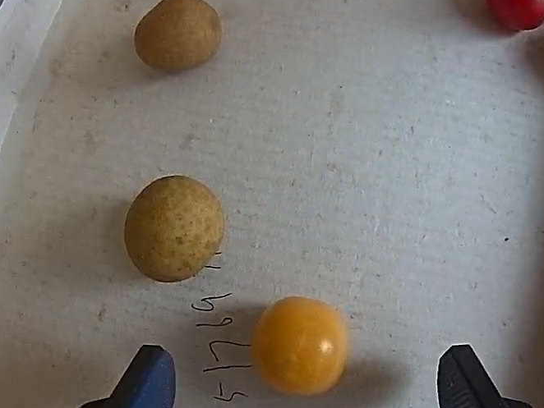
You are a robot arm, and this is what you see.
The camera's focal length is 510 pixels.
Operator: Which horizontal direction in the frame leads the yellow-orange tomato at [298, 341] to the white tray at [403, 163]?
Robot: Right.
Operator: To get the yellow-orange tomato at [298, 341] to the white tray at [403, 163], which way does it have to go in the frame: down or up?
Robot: Up.
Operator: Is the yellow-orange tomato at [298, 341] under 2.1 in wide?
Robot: Yes.
